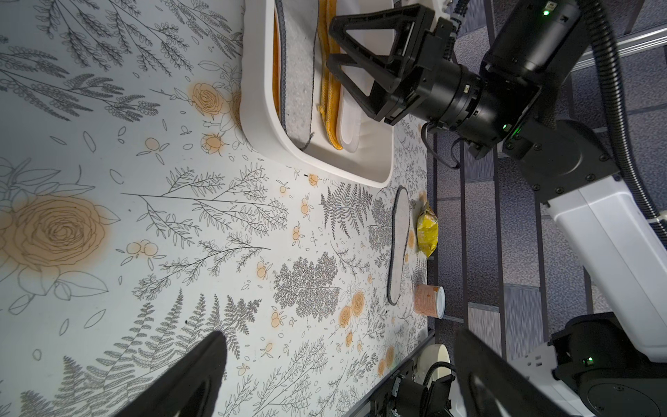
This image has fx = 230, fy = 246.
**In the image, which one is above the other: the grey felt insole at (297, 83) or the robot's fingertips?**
the grey felt insole at (297, 83)

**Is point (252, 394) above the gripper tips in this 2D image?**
no

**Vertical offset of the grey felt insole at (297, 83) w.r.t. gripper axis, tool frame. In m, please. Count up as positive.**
0.085

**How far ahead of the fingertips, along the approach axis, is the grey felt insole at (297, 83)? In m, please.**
0.283

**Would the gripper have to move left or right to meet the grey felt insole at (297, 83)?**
left

